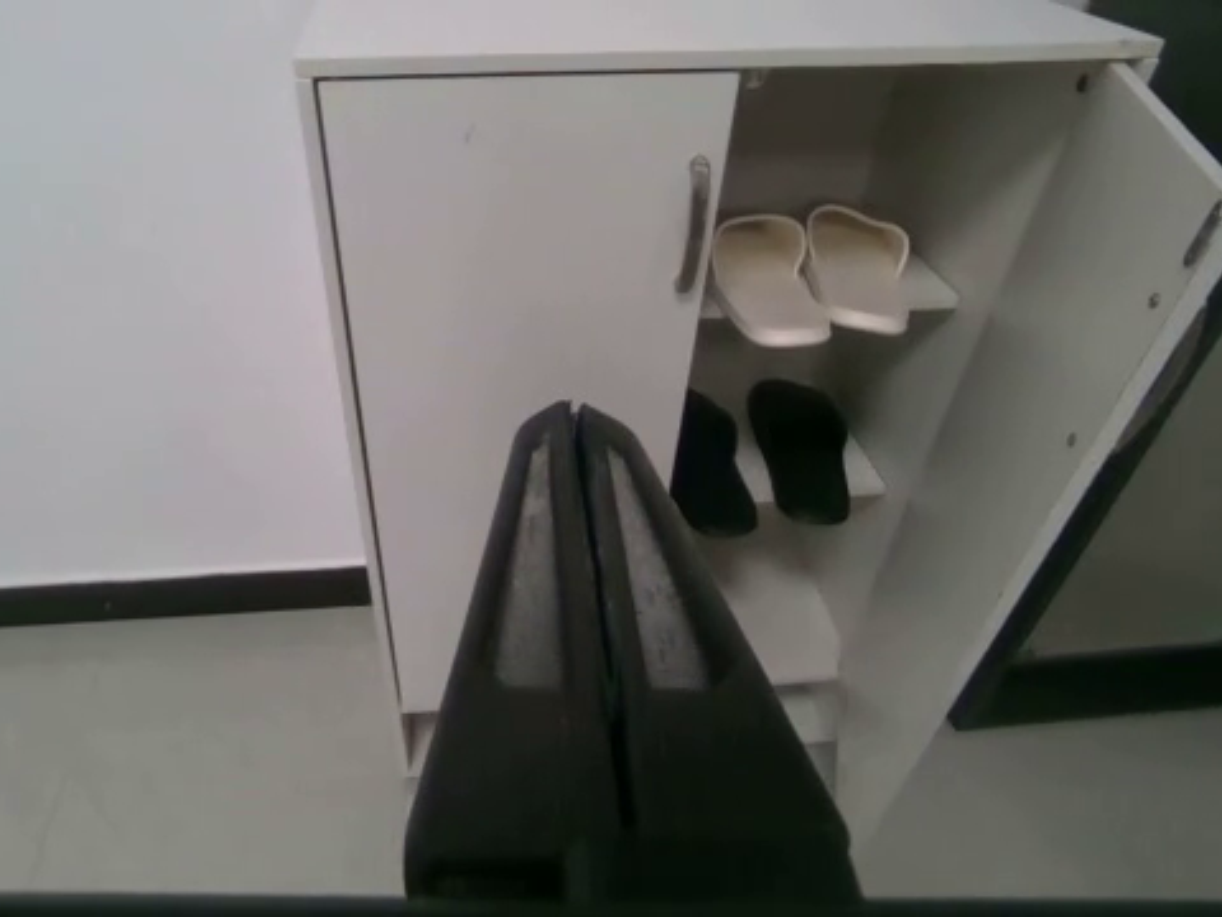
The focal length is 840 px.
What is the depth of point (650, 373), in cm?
58.3
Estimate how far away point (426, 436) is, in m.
0.59
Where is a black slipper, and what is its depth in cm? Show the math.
Location: (800, 429)
Endpoints: (761, 453), (840, 450)
Size in pixels = √((840 - 761)² + (453 - 450)²) = 79 px
Real size ≈ 7.4 cm
Distance = focal length · real size / size in pixels = 840 · 7.4 / 79 = 78.7 cm
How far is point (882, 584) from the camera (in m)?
0.79
